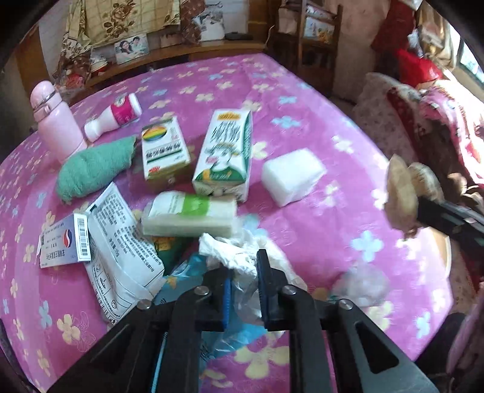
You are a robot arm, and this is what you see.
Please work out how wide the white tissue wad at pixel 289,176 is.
around 5 cm

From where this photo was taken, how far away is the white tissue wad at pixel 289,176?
around 17 cm

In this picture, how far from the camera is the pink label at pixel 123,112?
around 24 cm

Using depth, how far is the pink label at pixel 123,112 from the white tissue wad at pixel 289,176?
around 28 cm

